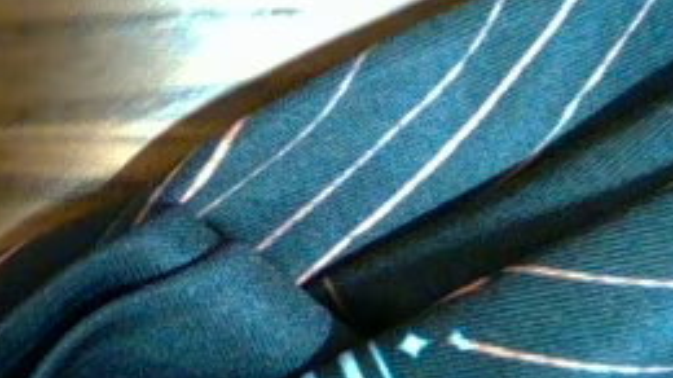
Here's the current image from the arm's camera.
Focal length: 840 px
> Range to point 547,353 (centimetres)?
9.0 centimetres from the camera.
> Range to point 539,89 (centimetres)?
8.9 centimetres from the camera.
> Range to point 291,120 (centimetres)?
8.3 centimetres from the camera.
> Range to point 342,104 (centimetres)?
8.4 centimetres from the camera.
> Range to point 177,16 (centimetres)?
7.7 centimetres from the camera.
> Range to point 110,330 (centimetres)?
8.0 centimetres from the camera.
